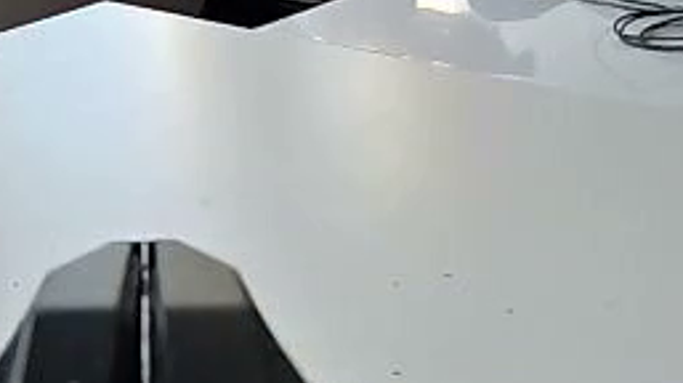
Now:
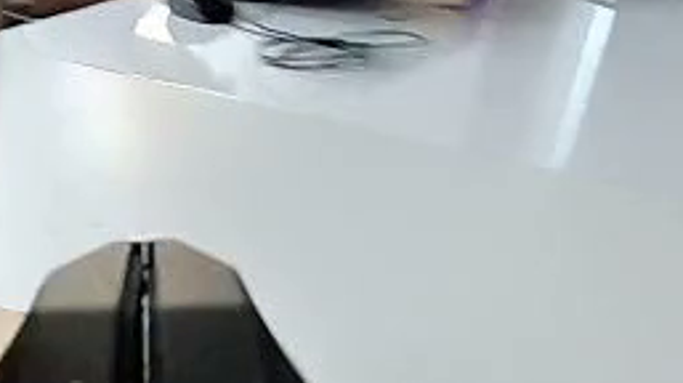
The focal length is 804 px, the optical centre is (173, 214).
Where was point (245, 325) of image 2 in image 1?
on the gripper
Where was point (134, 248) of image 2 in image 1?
on the gripper
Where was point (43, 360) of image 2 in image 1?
on the gripper
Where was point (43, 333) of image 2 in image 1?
on the gripper
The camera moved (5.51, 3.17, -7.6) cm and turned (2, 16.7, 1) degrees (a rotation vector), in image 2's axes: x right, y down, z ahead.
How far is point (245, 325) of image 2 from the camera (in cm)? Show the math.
In image 1: it moves with the camera, so can't triangulate
Depth ≈ 7.6 cm
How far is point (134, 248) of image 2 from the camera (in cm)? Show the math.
In image 1: it moves with the camera, so can't triangulate
Depth ≈ 9.6 cm
